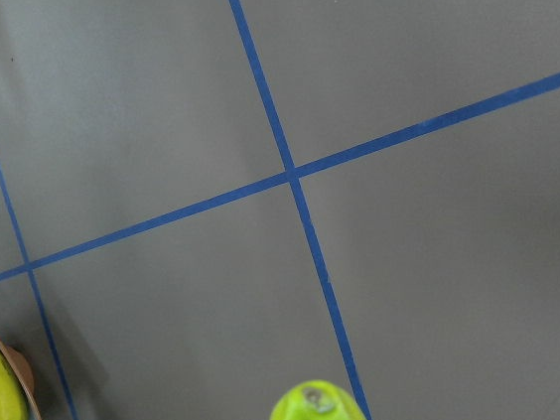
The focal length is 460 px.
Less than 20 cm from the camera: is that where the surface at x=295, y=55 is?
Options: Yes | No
No
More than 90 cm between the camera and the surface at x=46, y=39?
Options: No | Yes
No
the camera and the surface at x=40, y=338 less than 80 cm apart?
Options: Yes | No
Yes
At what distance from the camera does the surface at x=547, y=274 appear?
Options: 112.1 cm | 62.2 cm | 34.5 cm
34.5 cm
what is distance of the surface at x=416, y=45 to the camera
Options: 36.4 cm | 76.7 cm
36.4 cm
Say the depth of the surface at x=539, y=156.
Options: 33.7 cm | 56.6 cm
33.7 cm
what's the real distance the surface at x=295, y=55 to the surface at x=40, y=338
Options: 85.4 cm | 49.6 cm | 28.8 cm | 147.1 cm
49.6 cm
